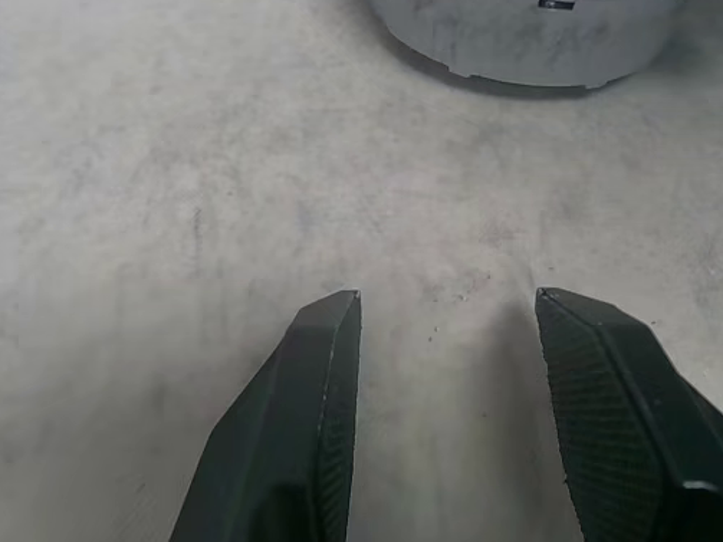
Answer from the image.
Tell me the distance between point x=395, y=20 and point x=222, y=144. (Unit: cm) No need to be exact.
5
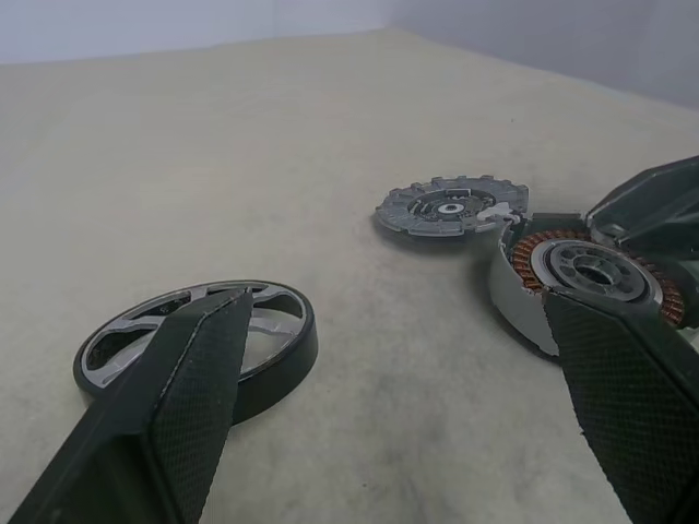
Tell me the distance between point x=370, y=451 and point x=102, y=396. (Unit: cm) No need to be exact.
10
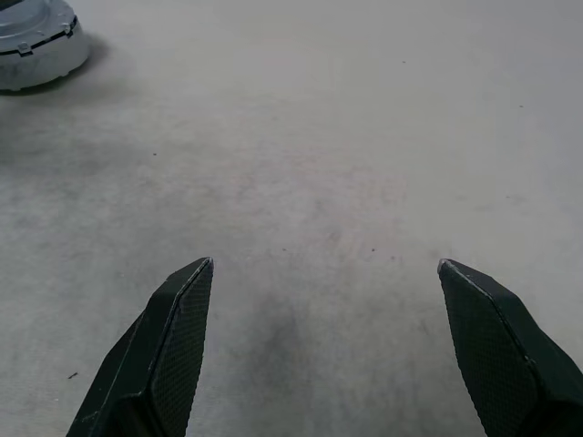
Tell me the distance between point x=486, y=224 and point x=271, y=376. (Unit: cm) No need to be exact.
11
